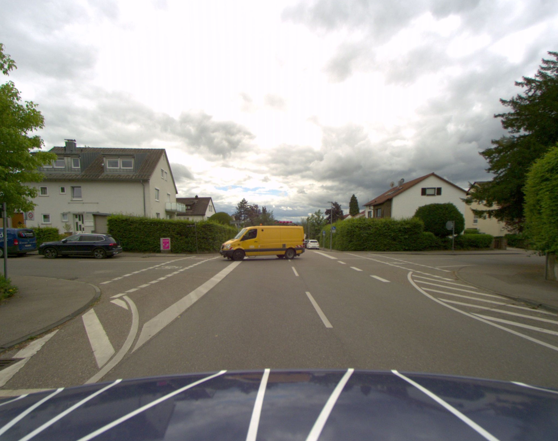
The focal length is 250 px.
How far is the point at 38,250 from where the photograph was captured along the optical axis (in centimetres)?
1488

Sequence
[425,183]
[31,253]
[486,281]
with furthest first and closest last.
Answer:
[425,183]
[31,253]
[486,281]

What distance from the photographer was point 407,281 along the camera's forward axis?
10303 millimetres

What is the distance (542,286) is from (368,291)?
6576mm

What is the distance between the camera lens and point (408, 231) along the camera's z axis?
86.2 feet

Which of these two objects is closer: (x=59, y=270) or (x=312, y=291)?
(x=312, y=291)

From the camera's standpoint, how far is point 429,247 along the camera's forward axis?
1065 inches

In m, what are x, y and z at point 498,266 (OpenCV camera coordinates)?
(14.41, 3.12, 16.73)

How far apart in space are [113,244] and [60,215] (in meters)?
14.1

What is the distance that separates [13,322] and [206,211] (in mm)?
51661

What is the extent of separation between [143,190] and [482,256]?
112ft

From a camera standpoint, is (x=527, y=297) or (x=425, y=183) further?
(x=425, y=183)

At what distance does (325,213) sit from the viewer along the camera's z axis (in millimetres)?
79173

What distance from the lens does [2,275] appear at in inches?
255

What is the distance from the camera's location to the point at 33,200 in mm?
8332

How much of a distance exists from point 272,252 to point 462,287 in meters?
9.79

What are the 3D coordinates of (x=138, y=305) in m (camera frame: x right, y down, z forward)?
(-3.87, 2.34, 6.41)

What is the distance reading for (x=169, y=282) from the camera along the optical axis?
9580mm

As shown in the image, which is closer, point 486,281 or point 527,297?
point 527,297

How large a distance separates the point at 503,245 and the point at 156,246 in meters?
41.7

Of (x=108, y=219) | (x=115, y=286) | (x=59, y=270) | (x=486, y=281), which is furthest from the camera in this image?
(x=108, y=219)

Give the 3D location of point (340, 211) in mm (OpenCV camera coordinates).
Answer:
(18791, -2305, 77687)

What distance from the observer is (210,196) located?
195 feet
